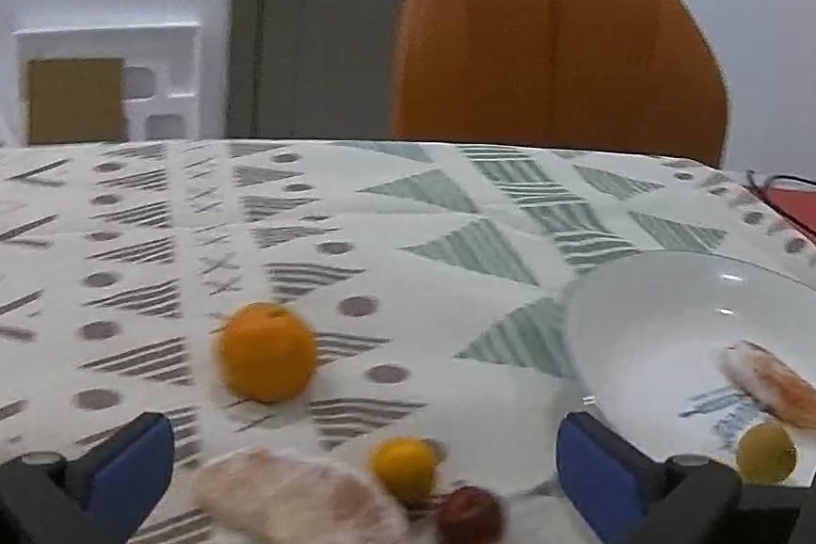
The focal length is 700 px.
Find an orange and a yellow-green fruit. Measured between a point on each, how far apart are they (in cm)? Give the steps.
Orange: pixel (269, 348), depth ~ 27.8 cm
Yellow-green fruit: pixel (776, 467), depth ~ 23.7 cm
Difference across the image ~ 20.9 cm
Depth difference = 27.8 - 23.7 = 4.1 cm
Distance = sqrt(difference across the image**2 + depth difference**2) = sqrt(20.9**2 + 4.1**2) = 21.3 cm
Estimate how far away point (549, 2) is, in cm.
80.7
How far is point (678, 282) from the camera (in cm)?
35.1
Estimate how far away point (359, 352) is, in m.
0.321
